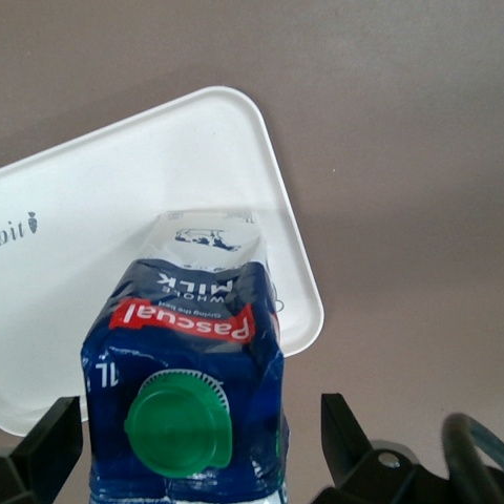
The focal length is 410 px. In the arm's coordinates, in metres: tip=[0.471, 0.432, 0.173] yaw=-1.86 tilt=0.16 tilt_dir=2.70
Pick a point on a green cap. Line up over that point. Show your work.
Green cap: at (179, 426)
Where the gripper would land: (201, 401)
Error right in the image ≈ -0.003 m
Error up in the image ≈ 0.018 m, after correcting for the viewing angle (in raw pixels, the point is below the landing spot)
Image right, in the arm's axes = (cos(yaw), sin(yaw)) = (cos(-1.86), sin(-1.86)) = (-0.285, -0.958)
Image up, in the arm's axes = (-sin(yaw), cos(yaw)) = (0.958, -0.285)
Move = error right * image right + error up * image up = -0.003 * (-0.285, -0.958) + 0.018 * (0.958, -0.285) = (0.018, -0.002) m
Goal = tip + move = (0.471, 0.432) + (0.018, -0.002) = (0.489, 0.430) m
Length of the move = sqrt(0.018^2 + (-0.002)^2) = 0.018 m
Lined up before moving (within 0.02 m)? 0.018 < 0.02, so yes
